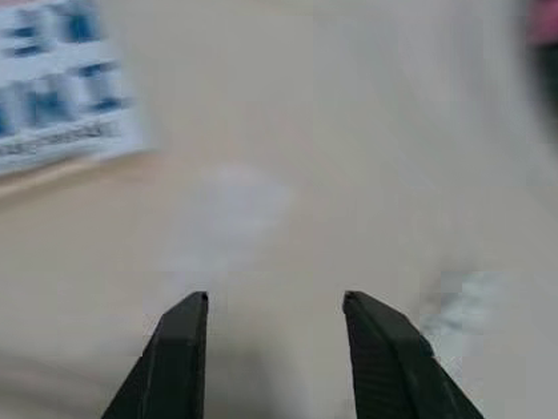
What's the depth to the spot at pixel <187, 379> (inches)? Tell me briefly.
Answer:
Its depth is about 3.0 inches.
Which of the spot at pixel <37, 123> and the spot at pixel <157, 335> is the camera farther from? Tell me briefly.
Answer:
That's the spot at pixel <37, 123>.
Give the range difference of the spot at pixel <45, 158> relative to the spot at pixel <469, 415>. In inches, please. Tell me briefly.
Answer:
It's 9.9 inches farther away.
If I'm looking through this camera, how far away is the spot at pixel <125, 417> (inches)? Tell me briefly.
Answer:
It's roughly 2.8 inches from the lens.
